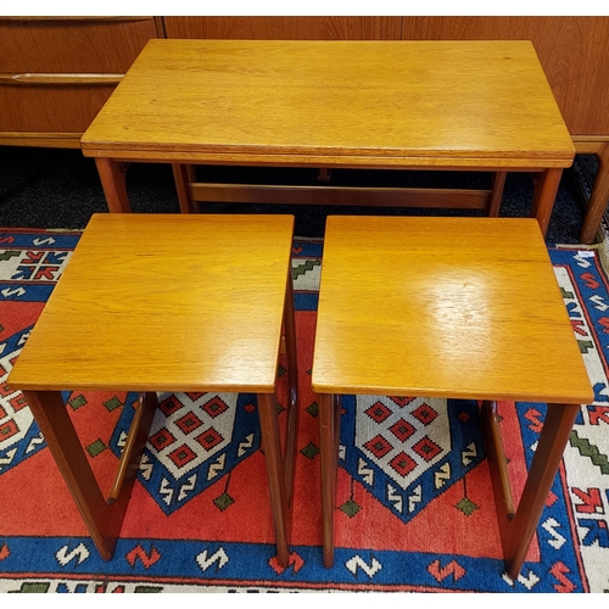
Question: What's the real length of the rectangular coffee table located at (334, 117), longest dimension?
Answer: About 2.6ft.

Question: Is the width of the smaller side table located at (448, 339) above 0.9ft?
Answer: yes

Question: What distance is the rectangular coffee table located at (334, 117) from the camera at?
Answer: Estimated at 5.2ft.

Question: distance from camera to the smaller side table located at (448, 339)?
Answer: It's 4.5ft away.

